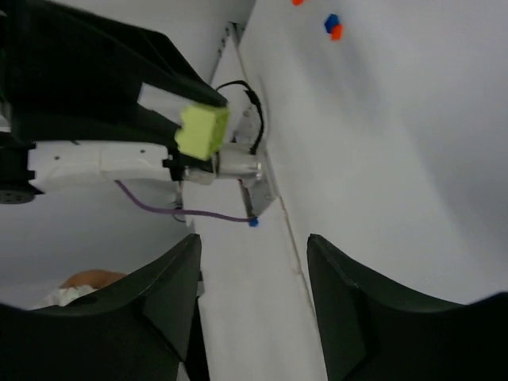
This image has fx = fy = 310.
L/R of the lime green lego @ 200,138 w.r.t. gripper = left
the lime green lego @ 200,138 along-axis offset from fingertips = 0.079 m
